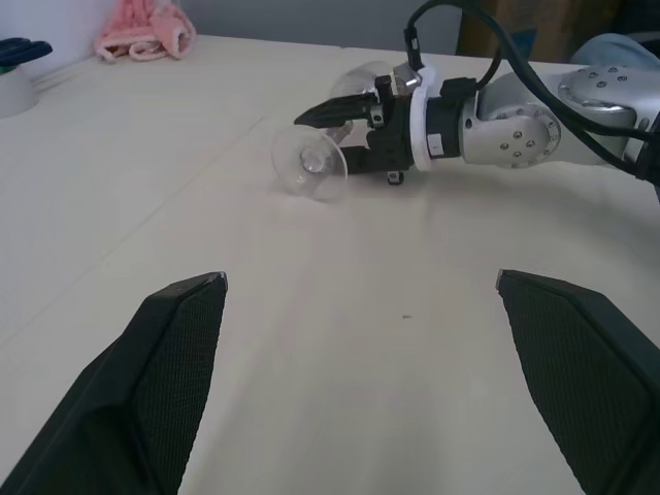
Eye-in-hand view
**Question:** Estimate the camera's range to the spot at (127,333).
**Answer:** 6.9 cm.

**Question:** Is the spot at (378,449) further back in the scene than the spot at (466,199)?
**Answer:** No.

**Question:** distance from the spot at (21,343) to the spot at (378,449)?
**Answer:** 22.5 cm.

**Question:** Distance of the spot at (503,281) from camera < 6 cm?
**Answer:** No.

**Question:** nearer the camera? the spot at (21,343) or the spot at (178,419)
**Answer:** The spot at (178,419).

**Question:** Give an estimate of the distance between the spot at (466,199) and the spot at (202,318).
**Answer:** 29.5 cm.

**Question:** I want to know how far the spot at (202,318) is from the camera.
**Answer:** 8.6 cm.

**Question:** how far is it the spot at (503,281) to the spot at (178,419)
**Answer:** 7.9 cm.

